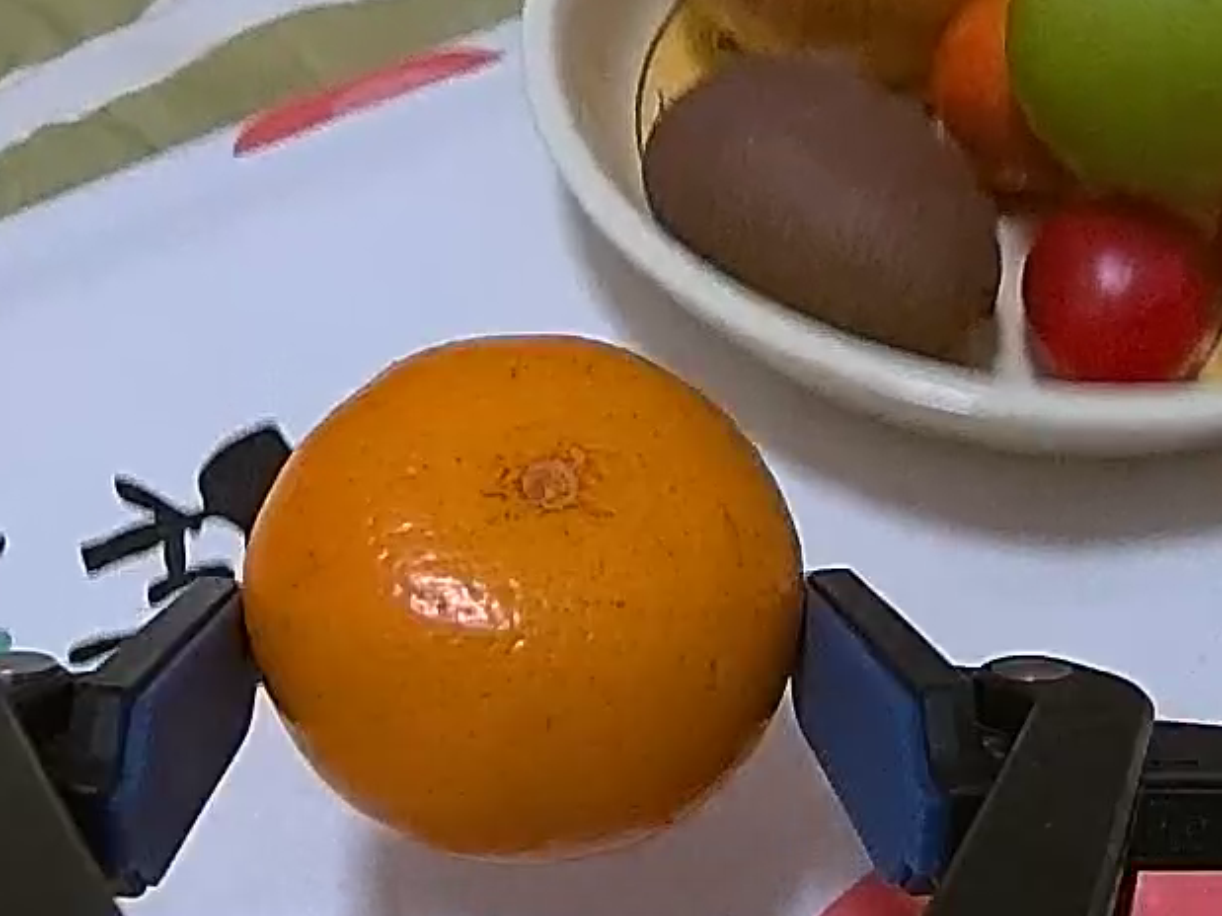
If a scanner read the photo column by column starting from the left, which would it reach first: the red fruit located at (1122, 297) or the orange located at (520, 591)?
[A] the red fruit
[B] the orange
B
Suppose the orange located at (520, 591) and the red fruit located at (1122, 297) swapped spots. In the image, which side of the orange located at (520, 591) would the red fruit located at (1122, 297) then be on: left or right?
[A] right
[B] left
B
